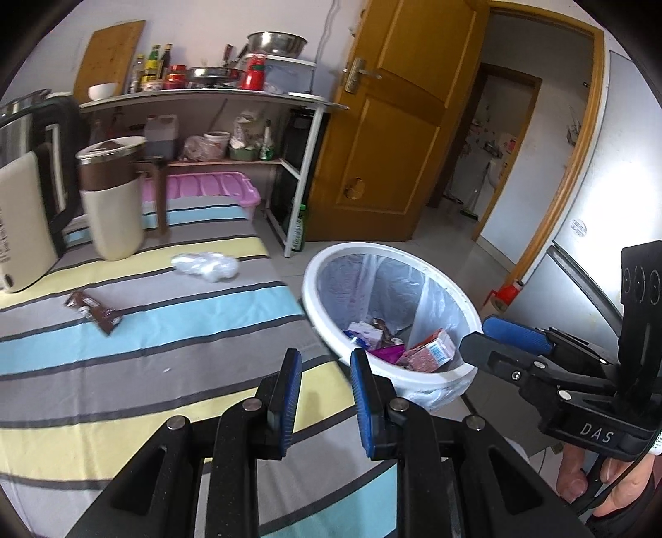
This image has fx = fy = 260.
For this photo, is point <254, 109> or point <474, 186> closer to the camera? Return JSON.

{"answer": "point <254, 109>"}

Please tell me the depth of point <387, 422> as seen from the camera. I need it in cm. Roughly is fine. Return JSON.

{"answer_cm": 7}

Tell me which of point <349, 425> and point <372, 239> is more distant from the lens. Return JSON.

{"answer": "point <372, 239>"}

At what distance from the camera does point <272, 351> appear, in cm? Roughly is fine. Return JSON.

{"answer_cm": 21}

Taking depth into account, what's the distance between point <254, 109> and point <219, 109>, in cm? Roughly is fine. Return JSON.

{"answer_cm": 27}

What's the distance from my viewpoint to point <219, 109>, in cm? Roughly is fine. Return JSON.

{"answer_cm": 94}

